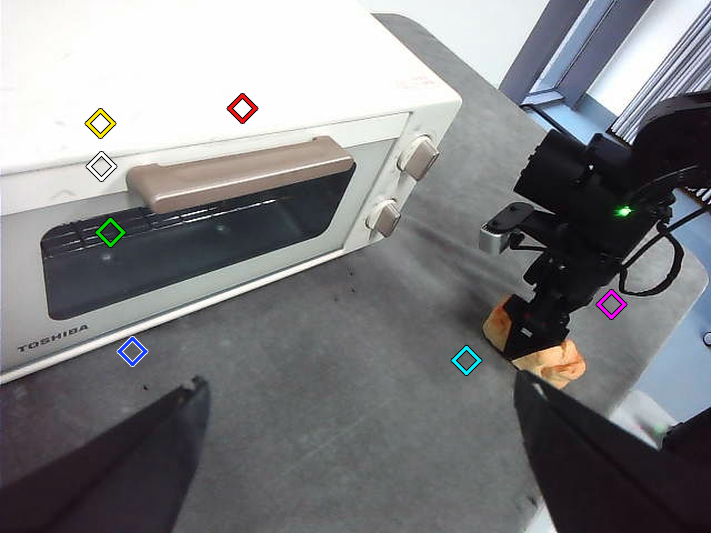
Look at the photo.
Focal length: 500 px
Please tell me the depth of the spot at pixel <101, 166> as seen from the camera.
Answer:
I'd estimate 242 mm.
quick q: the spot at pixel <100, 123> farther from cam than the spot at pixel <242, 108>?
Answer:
nope
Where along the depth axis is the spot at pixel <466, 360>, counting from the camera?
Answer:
Roughly 516 mm from the viewpoint.
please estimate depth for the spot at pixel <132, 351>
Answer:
Depth: 394 mm.
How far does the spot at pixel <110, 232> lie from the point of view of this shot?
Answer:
That's 300 mm.
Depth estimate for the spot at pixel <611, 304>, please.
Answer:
Its depth is about 674 mm.
